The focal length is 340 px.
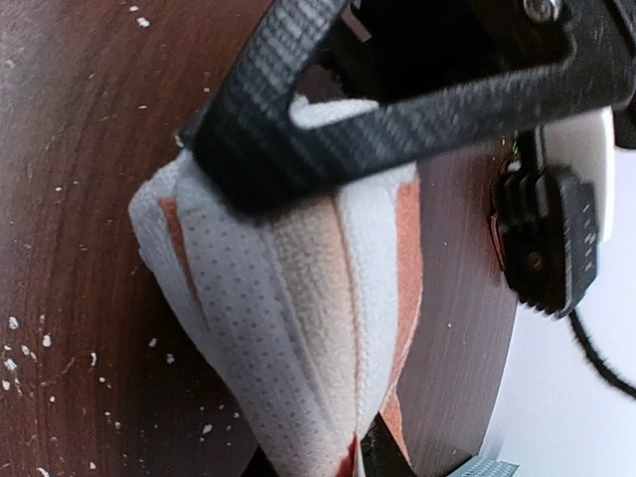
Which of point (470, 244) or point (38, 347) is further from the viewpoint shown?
point (470, 244)

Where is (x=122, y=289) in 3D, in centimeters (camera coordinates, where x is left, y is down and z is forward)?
(7.0, 1.8, 10.2)

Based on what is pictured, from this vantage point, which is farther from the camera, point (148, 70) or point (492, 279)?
point (492, 279)

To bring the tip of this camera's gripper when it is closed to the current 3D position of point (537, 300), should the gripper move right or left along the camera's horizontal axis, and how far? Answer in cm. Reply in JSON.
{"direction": "right", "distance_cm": 7.7}

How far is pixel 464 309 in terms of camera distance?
309mm

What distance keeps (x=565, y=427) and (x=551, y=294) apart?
0.541m

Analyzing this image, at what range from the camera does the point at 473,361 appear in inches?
13.88

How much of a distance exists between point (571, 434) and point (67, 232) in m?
0.676

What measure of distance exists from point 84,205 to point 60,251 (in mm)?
18

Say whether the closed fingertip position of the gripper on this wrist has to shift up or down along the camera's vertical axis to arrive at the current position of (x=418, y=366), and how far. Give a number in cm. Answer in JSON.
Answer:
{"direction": "down", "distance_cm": 5.0}

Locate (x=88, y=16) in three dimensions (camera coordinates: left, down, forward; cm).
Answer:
(8.3, -7.8, 8.1)

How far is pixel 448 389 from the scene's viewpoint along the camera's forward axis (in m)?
0.308

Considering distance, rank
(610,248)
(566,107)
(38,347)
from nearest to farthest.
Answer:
(566,107) → (38,347) → (610,248)

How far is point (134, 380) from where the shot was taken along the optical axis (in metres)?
0.105

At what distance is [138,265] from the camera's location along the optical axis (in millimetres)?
106

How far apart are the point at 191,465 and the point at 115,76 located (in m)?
0.162

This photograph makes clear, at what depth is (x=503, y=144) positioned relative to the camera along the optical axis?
0.381 metres

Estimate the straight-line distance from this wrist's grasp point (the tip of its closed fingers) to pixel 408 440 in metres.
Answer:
0.225

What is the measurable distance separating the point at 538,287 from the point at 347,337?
3.43 inches

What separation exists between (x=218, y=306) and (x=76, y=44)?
0.349 ft

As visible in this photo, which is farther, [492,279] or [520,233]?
[492,279]

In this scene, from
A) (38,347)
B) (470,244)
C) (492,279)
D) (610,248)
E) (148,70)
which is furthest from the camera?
(610,248)

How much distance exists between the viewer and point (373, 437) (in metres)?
0.068

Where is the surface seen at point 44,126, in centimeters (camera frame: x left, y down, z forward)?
(9.0, -3.5, 7.8)

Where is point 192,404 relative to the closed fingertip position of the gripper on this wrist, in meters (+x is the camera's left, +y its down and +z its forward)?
(0.056, 0.016, 0.029)

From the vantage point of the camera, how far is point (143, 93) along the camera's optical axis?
102 mm

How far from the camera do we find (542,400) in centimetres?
44.3
